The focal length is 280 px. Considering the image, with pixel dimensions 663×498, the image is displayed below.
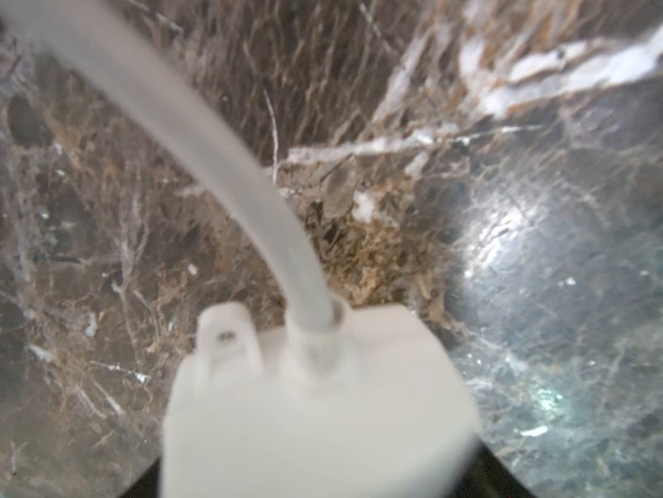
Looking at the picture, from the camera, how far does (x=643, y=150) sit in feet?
0.220

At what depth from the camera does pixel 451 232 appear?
0.082 meters

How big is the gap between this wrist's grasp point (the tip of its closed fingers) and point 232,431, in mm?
37

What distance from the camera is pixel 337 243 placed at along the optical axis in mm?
90

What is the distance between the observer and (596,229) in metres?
0.076

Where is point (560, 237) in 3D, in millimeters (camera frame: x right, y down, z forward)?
(63, -3, 78)

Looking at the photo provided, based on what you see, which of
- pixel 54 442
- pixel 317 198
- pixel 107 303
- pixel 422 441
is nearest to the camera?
pixel 422 441

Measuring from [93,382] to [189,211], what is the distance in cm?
12.1

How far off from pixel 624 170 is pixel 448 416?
0.236ft

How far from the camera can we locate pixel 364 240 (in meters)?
0.088

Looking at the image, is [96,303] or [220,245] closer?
[220,245]

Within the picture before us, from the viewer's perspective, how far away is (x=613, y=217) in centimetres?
7.4

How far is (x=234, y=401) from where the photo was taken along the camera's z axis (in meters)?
0.071

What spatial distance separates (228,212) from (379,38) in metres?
0.064

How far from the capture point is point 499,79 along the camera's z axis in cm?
6.6

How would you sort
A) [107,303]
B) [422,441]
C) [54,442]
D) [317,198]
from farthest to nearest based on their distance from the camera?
1. [54,442]
2. [107,303]
3. [317,198]
4. [422,441]

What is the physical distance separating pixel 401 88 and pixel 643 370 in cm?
11.2

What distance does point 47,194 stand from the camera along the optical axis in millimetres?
103

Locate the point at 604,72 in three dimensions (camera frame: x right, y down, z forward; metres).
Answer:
(0.061, -0.037, 0.062)

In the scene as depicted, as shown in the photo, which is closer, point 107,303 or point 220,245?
point 220,245

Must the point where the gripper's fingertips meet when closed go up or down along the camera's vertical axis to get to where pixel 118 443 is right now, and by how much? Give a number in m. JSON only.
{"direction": "down", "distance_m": 0.059}

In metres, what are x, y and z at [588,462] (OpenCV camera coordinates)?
(0.099, 0.077, 0.109)

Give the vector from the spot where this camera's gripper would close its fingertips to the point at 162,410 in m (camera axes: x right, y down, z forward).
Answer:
(-0.086, 0.029, 0.050)

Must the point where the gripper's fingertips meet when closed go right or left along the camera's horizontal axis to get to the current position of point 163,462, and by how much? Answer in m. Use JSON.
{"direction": "left", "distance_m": 0.036}

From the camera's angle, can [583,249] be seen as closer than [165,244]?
Yes

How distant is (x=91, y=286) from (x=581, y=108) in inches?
6.91
